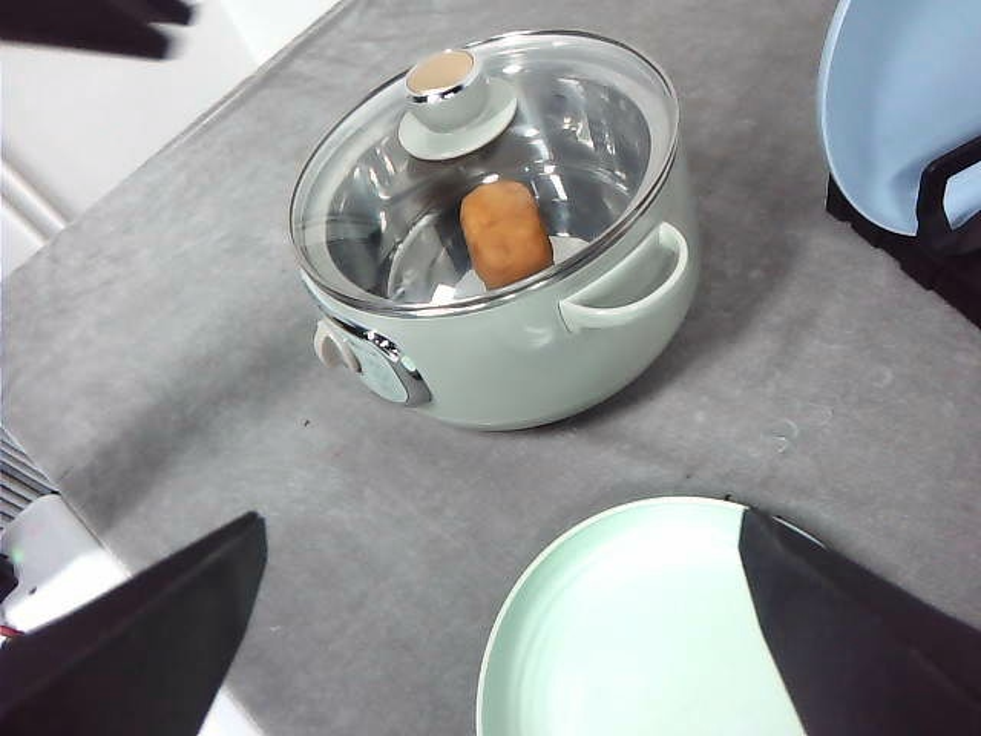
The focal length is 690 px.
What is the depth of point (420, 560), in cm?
42.2
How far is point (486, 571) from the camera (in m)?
0.405
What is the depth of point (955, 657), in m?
0.077
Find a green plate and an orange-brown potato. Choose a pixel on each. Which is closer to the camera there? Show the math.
Green plate: pixel (646, 629), depth: about 35.5 cm
Orange-brown potato: pixel (505, 230), depth: about 42.7 cm
Comparison: 35.5 < 42.7
Closer: green plate
